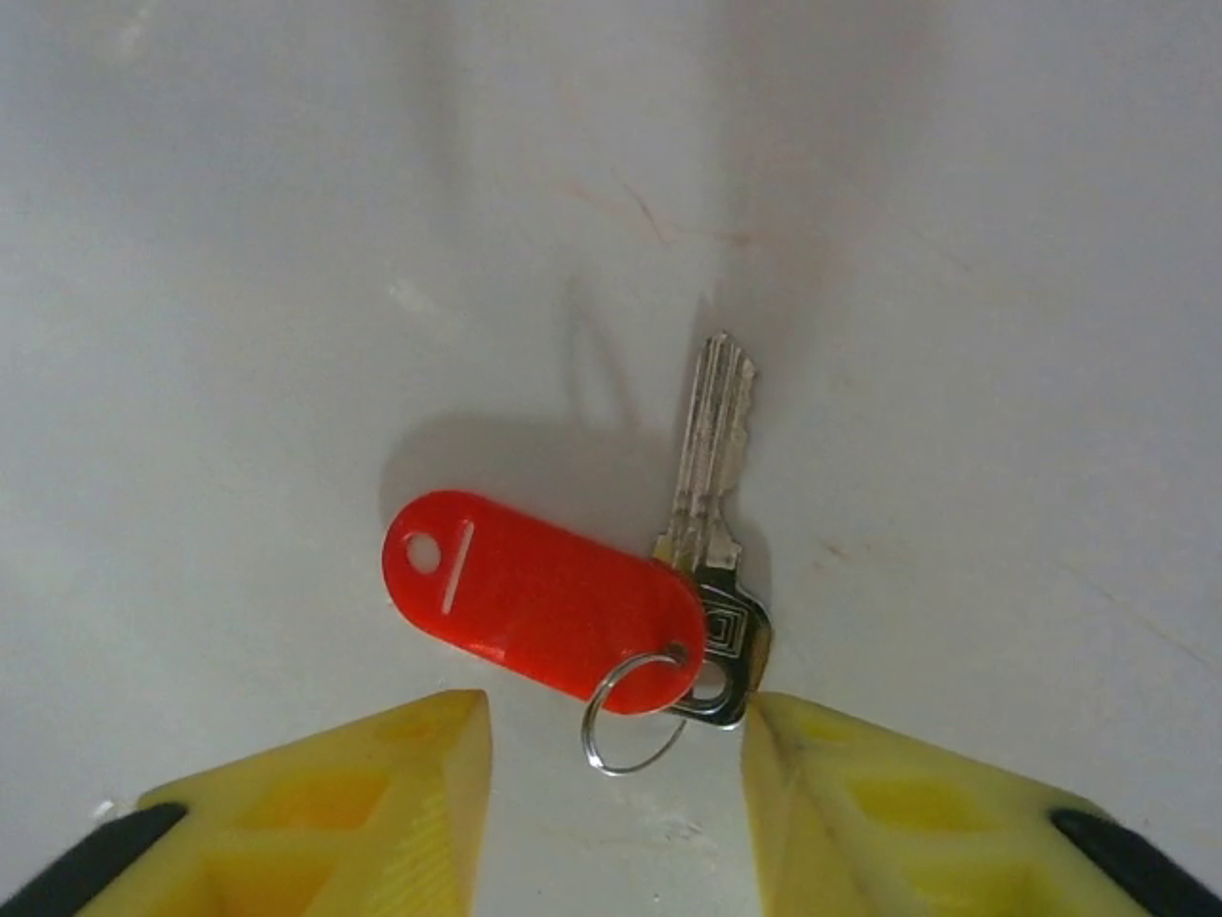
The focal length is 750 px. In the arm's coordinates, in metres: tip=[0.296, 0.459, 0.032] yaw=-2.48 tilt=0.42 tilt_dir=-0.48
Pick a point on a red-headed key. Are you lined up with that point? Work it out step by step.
Red-headed key: at (543, 602)
Where the gripper would land: (631, 694)
Error right in the picture: about -0.013 m
Error up in the picture: about 0.013 m
Picture right, in the arm's axes = (cos(yaw), sin(yaw)) = (cos(-2.48), sin(-2.48)) = (-0.789, -0.614)
Picture up, in the arm's axes = (-sin(yaw), cos(yaw)) = (0.614, -0.789)
Move = error right * picture right + error up * picture up = -0.013 * (-0.789, -0.614) + 0.013 * (0.614, -0.789) = (0.018, -0.002) m
Target = tip + move = (0.296, 0.459) + (0.018, -0.002) = (0.314, 0.457) m
Length of the move = sqrt(0.018^2 + (-0.002)^2) = 0.018 m
Lined up (within 0.02 m)? 0.018 < 0.02, so yes
